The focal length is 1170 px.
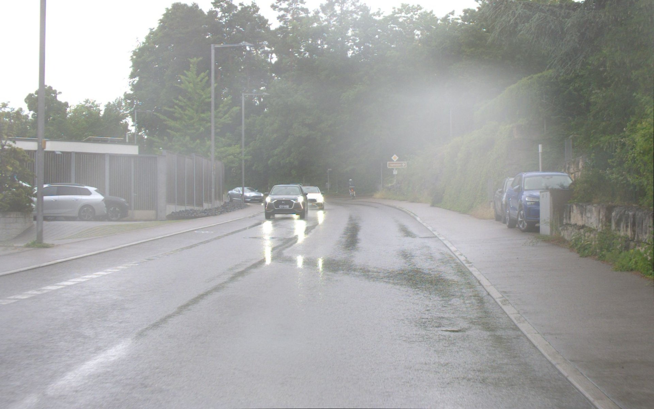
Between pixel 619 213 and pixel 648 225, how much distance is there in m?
3.16

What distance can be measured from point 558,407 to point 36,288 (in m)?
10.1

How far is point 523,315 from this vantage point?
1365 centimetres

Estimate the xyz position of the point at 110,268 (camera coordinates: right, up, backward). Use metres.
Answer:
(-3.75, -1.19, -20.41)

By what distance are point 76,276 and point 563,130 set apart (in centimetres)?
2994

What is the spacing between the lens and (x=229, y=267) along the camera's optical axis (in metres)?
21.1

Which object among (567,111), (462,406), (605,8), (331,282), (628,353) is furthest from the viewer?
(567,111)

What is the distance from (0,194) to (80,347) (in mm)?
25158

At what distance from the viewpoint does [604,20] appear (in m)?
28.1

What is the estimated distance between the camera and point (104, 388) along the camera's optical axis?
8724 millimetres

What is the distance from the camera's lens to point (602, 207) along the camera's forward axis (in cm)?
2389

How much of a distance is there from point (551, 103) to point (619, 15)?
1930 cm

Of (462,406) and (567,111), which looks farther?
(567,111)

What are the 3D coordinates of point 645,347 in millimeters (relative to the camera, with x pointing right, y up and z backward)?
(2939, -1333, -10681)

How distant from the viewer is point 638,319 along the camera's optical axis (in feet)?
42.1

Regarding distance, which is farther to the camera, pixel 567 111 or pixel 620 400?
pixel 567 111

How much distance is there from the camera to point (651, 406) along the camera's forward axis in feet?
26.3

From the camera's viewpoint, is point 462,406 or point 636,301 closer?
point 462,406

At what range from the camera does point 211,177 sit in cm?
6247

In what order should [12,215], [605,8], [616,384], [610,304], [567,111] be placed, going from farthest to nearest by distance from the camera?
[567,111]
[12,215]
[605,8]
[610,304]
[616,384]

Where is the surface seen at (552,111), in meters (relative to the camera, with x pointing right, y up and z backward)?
(8.84, 3.43, -45.33)

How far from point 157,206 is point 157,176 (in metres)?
1.37

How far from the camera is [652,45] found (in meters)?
25.8
